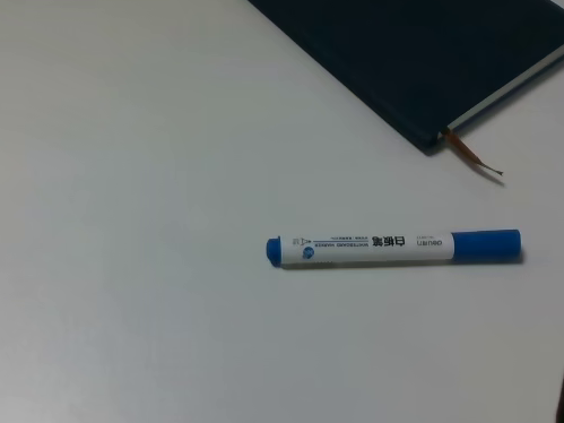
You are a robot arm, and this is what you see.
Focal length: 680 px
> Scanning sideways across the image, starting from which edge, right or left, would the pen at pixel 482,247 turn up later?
left
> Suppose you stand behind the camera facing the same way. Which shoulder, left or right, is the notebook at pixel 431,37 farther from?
left
